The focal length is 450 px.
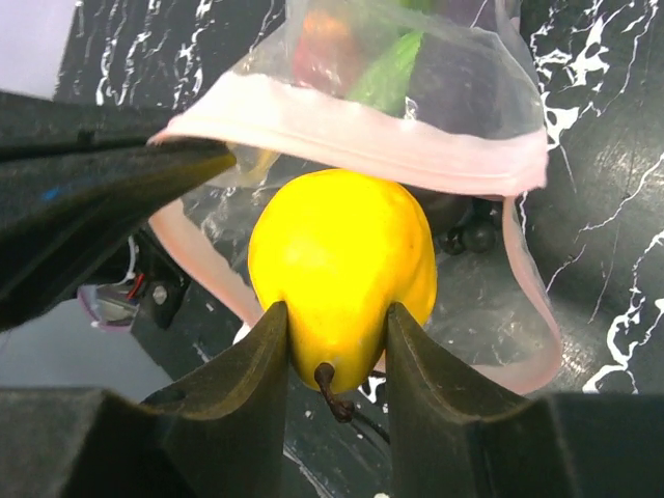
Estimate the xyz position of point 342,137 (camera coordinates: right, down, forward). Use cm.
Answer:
(0.2, -2.4, 9.7)

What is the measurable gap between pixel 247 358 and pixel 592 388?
250mm

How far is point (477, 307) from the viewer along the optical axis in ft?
0.995

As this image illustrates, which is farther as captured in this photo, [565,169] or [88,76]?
[88,76]

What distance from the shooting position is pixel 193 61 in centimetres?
46.5

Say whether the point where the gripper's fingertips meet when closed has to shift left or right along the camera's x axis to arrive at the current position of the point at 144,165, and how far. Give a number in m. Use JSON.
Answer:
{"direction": "left", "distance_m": 0.047}

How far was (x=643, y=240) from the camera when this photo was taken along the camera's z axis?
0.817 feet

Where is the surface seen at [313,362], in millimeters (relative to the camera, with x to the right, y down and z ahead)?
(-5, 33, 131)

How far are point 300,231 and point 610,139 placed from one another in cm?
21.7

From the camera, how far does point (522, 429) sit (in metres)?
0.041

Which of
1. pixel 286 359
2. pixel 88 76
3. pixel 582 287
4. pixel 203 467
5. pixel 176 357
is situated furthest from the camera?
pixel 88 76

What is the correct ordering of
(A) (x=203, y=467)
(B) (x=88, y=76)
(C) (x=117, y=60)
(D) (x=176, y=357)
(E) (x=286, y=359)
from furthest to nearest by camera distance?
(B) (x=88, y=76), (C) (x=117, y=60), (D) (x=176, y=357), (E) (x=286, y=359), (A) (x=203, y=467)

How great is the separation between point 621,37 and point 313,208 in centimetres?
23.2

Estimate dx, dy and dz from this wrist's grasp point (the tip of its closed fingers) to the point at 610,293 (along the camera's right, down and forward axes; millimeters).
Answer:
(162, 5, 109)

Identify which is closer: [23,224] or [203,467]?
[203,467]

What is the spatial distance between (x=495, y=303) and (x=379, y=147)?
9.06 inches

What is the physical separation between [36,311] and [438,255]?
24.9 centimetres

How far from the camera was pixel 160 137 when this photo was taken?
109mm

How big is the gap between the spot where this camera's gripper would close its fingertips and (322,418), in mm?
263

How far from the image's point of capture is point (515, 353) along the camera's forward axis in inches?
11.39

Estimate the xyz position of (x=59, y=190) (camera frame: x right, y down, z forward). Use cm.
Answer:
(-5.7, -1.2, 9.5)

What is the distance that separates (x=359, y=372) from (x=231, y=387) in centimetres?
6.1

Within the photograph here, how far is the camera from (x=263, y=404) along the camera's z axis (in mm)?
90

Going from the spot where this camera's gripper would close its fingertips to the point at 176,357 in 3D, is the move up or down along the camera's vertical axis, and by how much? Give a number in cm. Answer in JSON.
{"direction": "down", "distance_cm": 9.6}

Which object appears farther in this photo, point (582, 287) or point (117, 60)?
point (117, 60)

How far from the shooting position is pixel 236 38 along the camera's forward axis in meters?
0.430

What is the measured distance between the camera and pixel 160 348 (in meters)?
0.501
